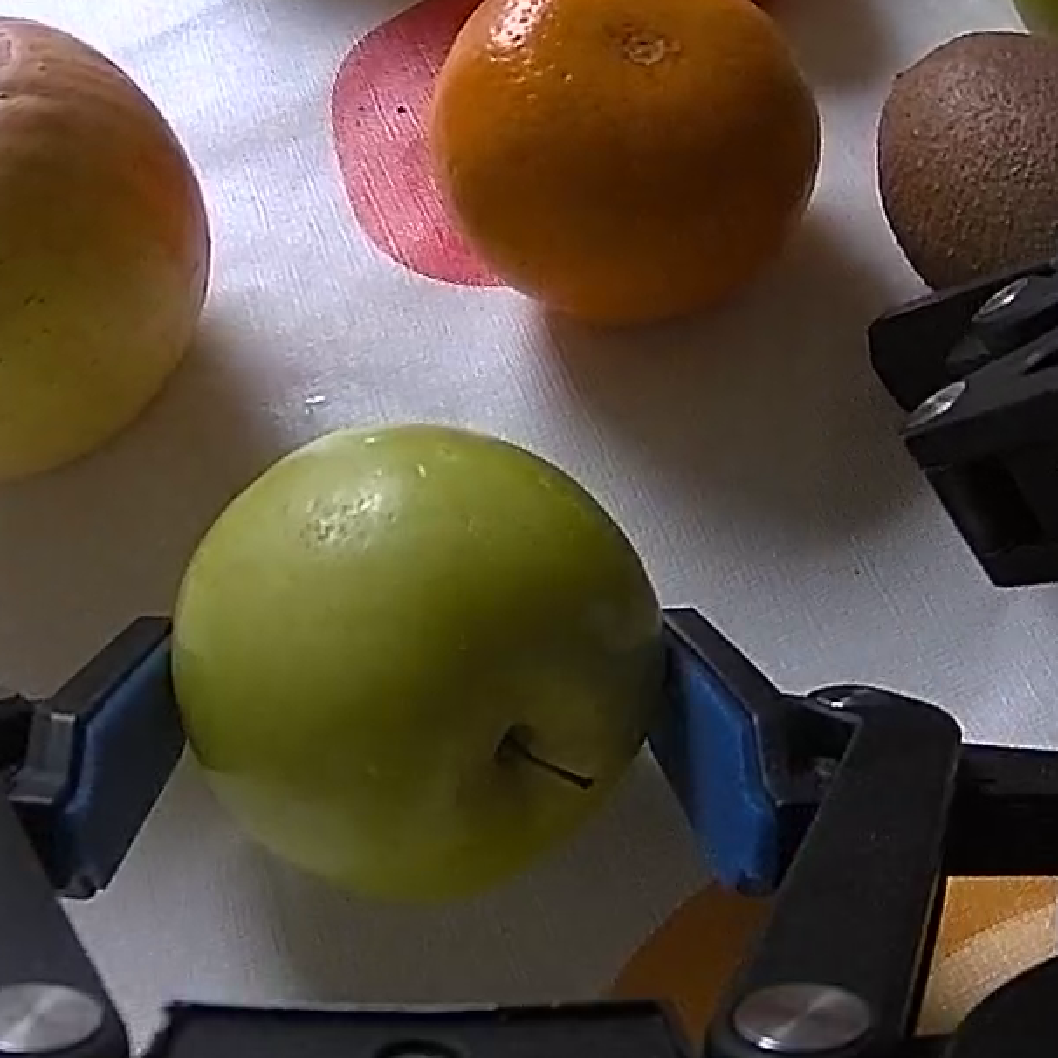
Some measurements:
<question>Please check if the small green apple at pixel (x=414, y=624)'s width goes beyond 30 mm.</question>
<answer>yes</answer>
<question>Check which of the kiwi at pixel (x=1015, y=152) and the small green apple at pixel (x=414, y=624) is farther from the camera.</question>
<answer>the kiwi</answer>
